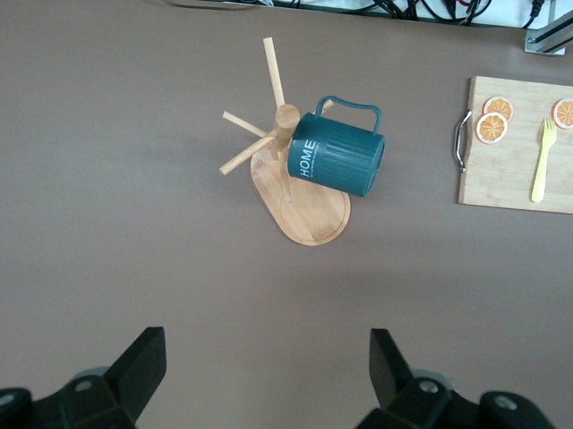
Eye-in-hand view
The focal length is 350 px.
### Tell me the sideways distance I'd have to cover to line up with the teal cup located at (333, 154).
58mm right

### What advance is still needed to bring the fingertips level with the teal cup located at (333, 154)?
223mm

